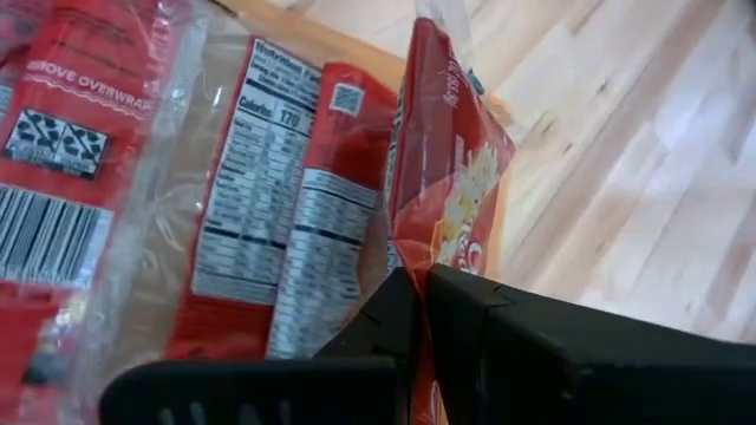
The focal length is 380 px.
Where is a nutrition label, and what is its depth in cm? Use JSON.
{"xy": [245, 230], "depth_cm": 16.4}
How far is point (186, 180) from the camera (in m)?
0.160
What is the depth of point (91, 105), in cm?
14.9
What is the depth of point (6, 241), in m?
0.131
